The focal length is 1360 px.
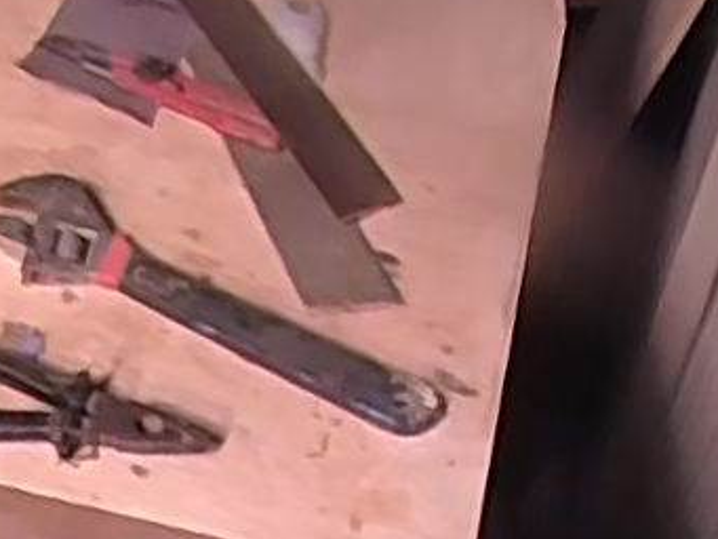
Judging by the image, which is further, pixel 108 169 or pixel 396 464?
pixel 108 169

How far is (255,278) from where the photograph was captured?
809mm

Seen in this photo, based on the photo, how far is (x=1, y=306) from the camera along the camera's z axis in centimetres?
77.3

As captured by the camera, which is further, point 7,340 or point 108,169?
point 108,169

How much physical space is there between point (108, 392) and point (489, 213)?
0.897 ft

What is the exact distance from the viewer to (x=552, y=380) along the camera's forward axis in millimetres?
1667

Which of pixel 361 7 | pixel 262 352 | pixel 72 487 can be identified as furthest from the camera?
pixel 361 7

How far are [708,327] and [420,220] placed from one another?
1.969ft

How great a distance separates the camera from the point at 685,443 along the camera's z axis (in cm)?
151.5

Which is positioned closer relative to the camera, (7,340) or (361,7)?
(7,340)

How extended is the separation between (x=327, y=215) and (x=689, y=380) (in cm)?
72.8

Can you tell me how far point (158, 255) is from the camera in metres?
0.811

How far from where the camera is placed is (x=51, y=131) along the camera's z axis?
2.826 ft

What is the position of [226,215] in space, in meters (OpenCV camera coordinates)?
(-0.081, -0.033, 0.829)

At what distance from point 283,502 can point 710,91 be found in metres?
0.856

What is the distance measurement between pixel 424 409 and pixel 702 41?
2.350 ft

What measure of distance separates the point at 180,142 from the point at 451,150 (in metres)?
0.177

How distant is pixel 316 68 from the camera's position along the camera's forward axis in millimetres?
926

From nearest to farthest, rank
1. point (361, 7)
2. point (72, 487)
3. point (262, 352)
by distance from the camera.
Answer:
point (72, 487)
point (262, 352)
point (361, 7)

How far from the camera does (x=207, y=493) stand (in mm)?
706

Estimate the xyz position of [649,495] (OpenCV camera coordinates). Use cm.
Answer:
(36.3, 28.3, 171.9)

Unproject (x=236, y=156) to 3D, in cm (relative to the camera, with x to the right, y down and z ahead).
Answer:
(-7.8, -7.2, 86.7)

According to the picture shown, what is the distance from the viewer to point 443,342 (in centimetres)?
79.2
